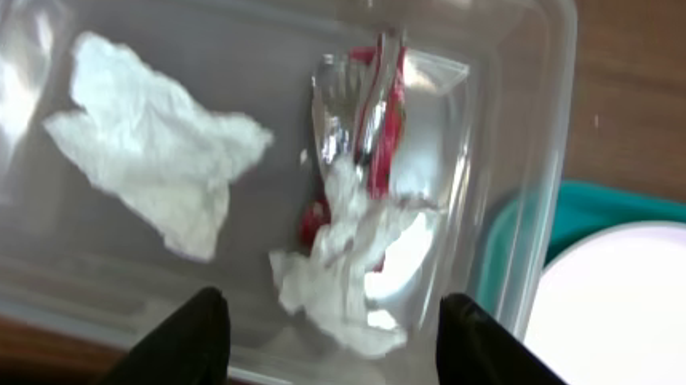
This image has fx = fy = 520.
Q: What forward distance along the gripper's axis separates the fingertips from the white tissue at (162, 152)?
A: Approx. 17.6 centimetres.
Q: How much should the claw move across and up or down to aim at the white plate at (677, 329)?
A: You'd go 19.3 centimetres to the right and 15.6 centimetres down.
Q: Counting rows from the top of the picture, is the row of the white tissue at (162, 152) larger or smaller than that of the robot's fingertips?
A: The row number is smaller for the white tissue at (162, 152).
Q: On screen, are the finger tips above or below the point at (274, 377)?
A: The finger tips appear above the point at (274, 377) in the image.
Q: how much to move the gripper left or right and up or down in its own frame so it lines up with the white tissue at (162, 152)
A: The sideways and vertical offset from the gripper's axis to the white tissue at (162, 152) is 9.4 centimetres to the left and 6.2 centimetres down.
